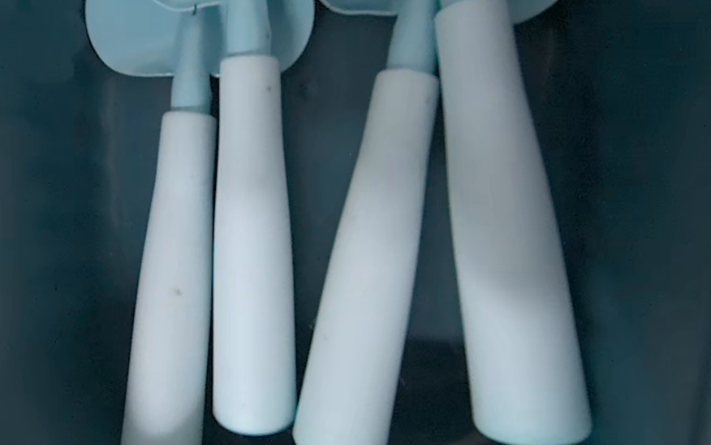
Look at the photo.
Operator: Estimate the camera's range to the surface at (8, 78). Measure in inches. Leave out the unit.
Robot: 5.1
Operator: What's the z-distance of the surface at (669, 201) from the camera in inches? Leave out the unit.
Robot: 5.0
Operator: i need the depth for the surface at (655, 295)
Measure in inches. Leave out the unit.
Robot: 5.1
Operator: the depth at the surface at (478, 158) in inches? Leave out the unit.
Robot: 5.7
Operator: depth of the surface at (9, 12)
Measure in inches. Leave out the unit.
Robot: 5.1
